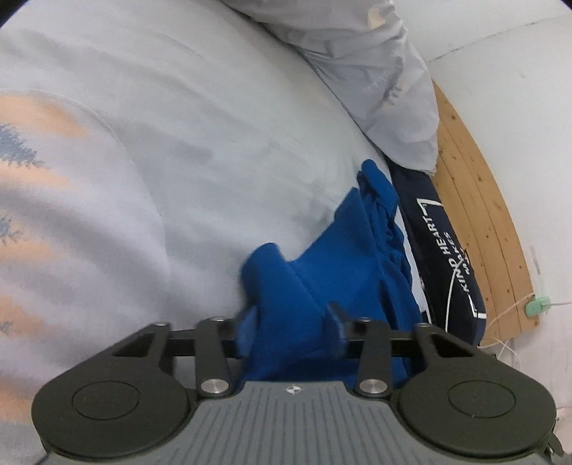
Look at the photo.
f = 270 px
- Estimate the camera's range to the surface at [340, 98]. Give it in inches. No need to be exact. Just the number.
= 25
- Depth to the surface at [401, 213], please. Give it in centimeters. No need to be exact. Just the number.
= 77
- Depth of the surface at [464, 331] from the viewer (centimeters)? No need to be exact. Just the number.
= 57
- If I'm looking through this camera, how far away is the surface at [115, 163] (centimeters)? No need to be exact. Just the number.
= 11
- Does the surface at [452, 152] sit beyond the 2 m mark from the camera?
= no
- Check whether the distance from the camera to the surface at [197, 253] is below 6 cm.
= no
